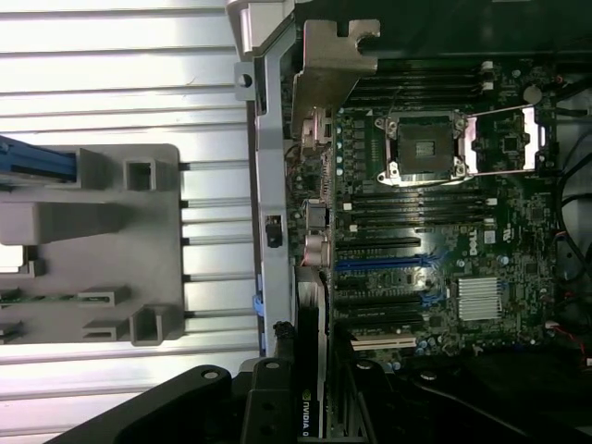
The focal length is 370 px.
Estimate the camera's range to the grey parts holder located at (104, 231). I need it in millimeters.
348 mm
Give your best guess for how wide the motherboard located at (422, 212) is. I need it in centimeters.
27.8 cm
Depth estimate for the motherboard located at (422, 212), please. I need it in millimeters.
375 mm
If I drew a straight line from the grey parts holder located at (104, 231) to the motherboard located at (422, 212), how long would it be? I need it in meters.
0.317 m
